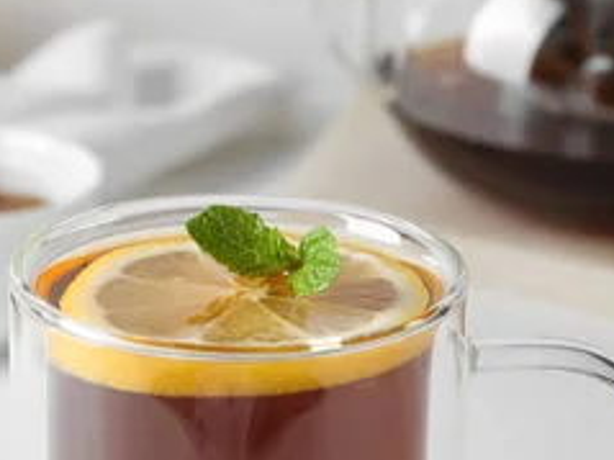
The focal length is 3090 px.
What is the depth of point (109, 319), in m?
0.544
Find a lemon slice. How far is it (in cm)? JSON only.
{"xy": [232, 322], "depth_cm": 54.3}
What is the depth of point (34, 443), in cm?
57.3
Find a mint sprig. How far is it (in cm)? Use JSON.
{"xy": [265, 247], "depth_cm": 56.2}
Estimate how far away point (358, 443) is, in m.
0.547
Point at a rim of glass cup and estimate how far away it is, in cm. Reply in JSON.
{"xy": [186, 206], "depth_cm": 60.1}
